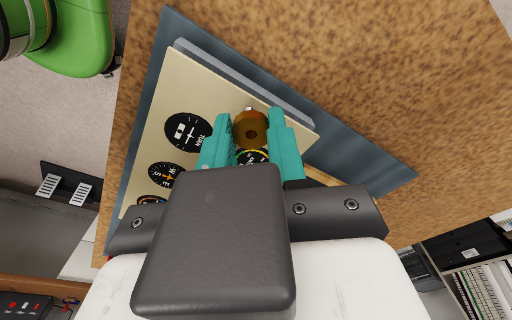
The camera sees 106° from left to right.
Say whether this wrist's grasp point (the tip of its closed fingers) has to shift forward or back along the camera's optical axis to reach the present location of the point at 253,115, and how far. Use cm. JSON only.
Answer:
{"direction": "back", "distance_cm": 1.8}

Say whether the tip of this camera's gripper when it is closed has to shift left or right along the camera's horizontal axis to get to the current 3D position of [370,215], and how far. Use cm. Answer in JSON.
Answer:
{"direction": "right", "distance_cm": 4.1}

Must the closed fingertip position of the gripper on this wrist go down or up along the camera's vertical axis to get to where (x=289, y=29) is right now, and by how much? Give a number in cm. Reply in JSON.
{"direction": "up", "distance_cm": 9.3}

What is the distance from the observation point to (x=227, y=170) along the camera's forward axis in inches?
2.22

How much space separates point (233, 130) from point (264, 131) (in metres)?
0.023

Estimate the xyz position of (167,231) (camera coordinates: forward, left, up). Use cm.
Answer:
(4.5, 2.0, -1.6)

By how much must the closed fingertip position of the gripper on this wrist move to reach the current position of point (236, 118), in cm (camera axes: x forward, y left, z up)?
(-1.1, 1.1, 0.3)

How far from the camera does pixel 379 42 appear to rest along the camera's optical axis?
0.189m

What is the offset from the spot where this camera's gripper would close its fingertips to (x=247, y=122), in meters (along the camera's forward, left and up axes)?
(-0.017, 0.002, -0.001)

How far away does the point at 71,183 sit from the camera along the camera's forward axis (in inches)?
61.05

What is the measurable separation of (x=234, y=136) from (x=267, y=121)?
2.7 cm

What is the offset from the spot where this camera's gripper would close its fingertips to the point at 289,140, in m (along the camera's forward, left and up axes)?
(-0.044, -0.023, -0.017)

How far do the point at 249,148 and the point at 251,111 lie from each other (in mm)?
29

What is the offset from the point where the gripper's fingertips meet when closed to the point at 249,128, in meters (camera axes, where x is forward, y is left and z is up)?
(-0.013, 0.001, -0.005)

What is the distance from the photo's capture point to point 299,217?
0.066 metres

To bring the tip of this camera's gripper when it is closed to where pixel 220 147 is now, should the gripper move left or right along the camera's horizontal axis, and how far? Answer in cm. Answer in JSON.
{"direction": "left", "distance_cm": 1.8}

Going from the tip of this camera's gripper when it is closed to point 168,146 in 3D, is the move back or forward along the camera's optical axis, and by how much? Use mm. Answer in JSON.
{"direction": "forward", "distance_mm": 57}

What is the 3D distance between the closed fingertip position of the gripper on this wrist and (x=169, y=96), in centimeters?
8.1

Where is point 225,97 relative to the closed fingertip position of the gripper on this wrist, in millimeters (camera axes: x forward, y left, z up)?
(19, 24, 28)

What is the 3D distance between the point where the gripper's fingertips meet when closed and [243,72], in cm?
7.5
